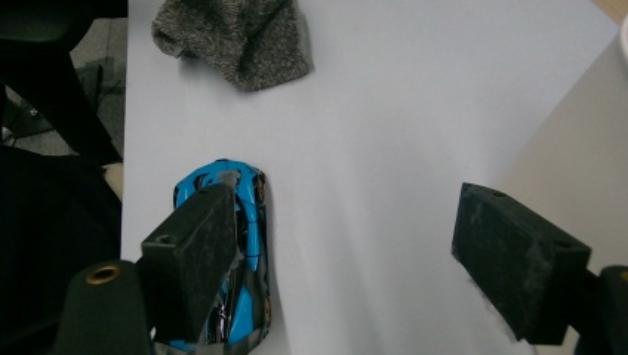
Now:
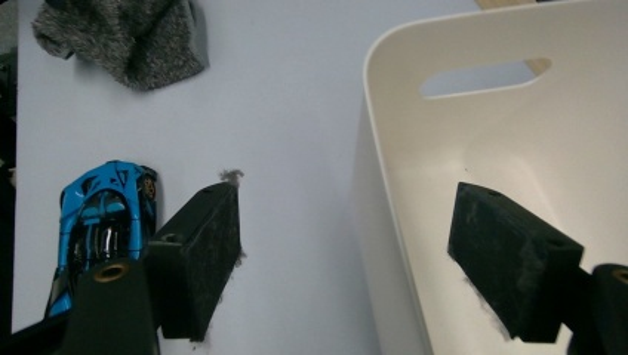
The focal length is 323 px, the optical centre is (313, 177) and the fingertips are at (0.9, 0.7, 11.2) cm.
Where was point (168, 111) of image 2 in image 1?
[274, 112]
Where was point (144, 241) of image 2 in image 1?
[262, 247]
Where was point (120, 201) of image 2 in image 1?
[235, 202]
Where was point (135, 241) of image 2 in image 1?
[253, 246]
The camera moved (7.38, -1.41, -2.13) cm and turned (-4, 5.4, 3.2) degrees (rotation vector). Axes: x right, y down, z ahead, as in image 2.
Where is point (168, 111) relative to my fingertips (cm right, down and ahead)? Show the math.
Same point in image 1: (274, 112)
Lens distortion: small
Corrected for the turn = (274, 112) rotated by (4, -5.4, -3.2) degrees = (237, 90)
Shift in x = 237 - 168 = 69 px
Pixels from centre = 237 - 313 = -76 px
Depth = (focal length * move right - pixels from centre * move ahead) / shift = (323 * 7.38 - (-76) * (-2.13)) / 69 = (2383.74 - 161.88) / 69 = 2221.86 / 69 = 32.2 cm
Right of the camera = (x - centre x) * depth / focal length = (168 - 313) * 32.2 / 323 = -14.5 cm
Down from the camera = (y - centre y) * depth / focal length = (111 - 177) * 32.2 / 323 = -6.6 cm
From the fingertips = (right, down, depth) - fingertips = (-14.5, -6.6, 32.2) - (0.9, 0.7, 11.2) = (-15.4, -7.3, 21.0) cm
Between the fingers? no
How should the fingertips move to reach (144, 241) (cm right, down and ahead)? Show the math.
Same point in image 1: (262, 247)
Lens distortion: small
Corrected for the turn = (262, 247) rotated by (4, -5.4, -3.2) degrees = (235, 228)
Shift in x = 235 - 144 = 91 px
Pixels from centre = 235 - 313 = -78 px
Depth = (focal length * move right - pixels from centre * move ahead) / shift = (323 * 7.38 - (-78) * (-2.13)) / 91 = (2383.74 - 166.14) / 91 = 2217.6 / 91 = 24.4 cm
Right of the camera = (x - centre x) * depth / focal length = (144 - 313) * 24.4 / 323 = -12.8 cm
Down from the camera = (y - centre y) * depth / focal length = (241 - 177) * 24.4 / 323 = 4.8 cm
From the fingertips = (right, down, depth) - fingertips = (-12.8, 4.8, 24.4) - (0.9, 0.7, 11.2) = (-13.7, 4.1, 13.2) cm
Between the fingers? no
